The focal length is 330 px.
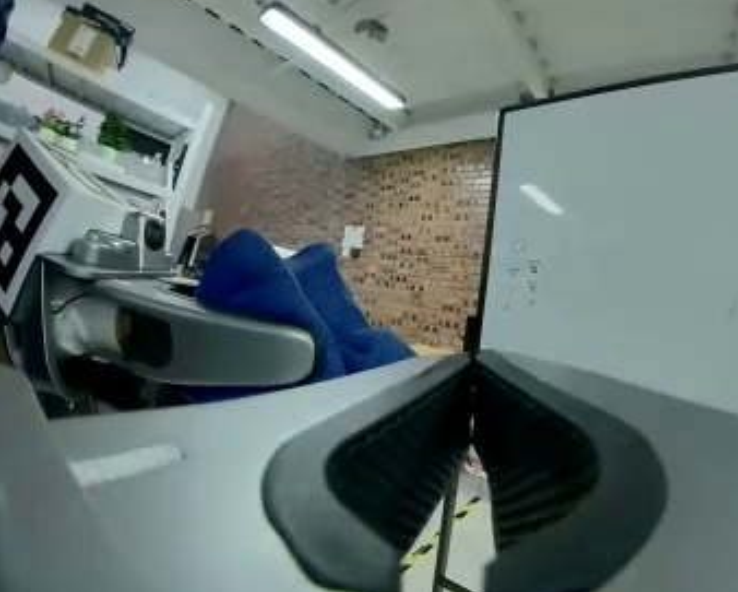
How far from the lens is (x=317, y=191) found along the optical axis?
3.875 m

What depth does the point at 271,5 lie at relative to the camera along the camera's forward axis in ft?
4.644

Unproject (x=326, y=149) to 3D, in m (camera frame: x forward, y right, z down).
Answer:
(3.716, -0.565, -1.652)

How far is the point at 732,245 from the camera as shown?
350 mm

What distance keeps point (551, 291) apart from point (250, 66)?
10.046ft

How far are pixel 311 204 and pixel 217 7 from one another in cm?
231.8

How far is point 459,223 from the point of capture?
8.189 feet

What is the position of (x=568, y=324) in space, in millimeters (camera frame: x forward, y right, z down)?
(584, 379, 76)

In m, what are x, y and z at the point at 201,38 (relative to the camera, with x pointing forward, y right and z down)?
(2.178, -1.518, -1.891)

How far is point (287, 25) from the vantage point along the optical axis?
1.539 meters

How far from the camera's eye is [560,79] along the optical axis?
1834 millimetres

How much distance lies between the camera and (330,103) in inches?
119.73

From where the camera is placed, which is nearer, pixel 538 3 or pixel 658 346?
pixel 658 346

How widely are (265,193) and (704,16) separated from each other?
529.9cm

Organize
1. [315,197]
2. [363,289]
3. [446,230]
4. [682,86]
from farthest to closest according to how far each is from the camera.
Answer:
[315,197] → [363,289] → [446,230] → [682,86]

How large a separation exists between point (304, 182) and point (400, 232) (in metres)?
1.822

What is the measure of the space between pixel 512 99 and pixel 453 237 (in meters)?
1.296

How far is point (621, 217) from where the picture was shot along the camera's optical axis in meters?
0.514

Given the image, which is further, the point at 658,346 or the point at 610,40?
the point at 610,40

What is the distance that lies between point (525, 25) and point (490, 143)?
100.3 centimetres

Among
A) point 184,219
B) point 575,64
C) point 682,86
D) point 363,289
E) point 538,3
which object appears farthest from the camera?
point 184,219

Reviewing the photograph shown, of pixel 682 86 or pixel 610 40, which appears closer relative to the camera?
pixel 682 86

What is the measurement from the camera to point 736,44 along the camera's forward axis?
764 mm
